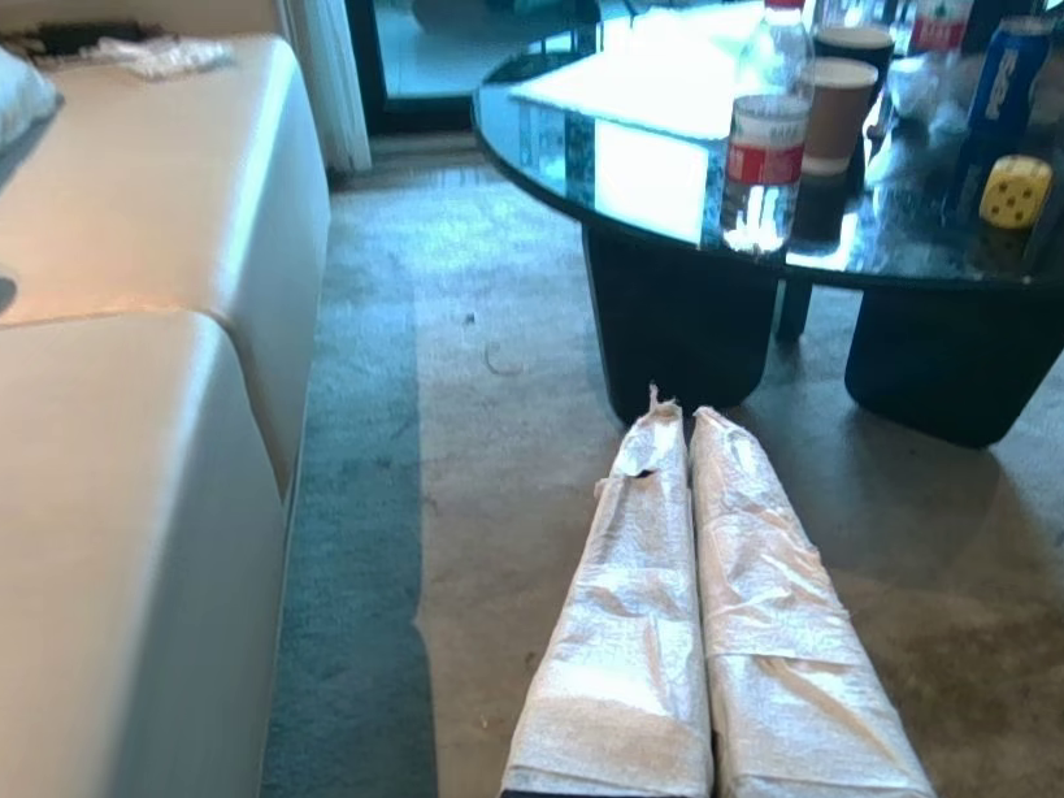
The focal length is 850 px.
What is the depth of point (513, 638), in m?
0.98
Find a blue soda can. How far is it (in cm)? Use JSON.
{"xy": [999, 115], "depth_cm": 95.0}
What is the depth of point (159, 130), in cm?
95.6
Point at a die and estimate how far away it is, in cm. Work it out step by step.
Pixel: (1023, 177)
Opposite edges: (1004, 227), (1028, 156)
Size in the image = √((1028 - 1004)² + (227 - 156)²) = 75 px
True size ≈ 6.7 cm
Distance from the camera = focal length · true size / size in the image = 850 · 6.7 / 75 = 75.9 cm
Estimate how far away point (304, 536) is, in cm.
109.0
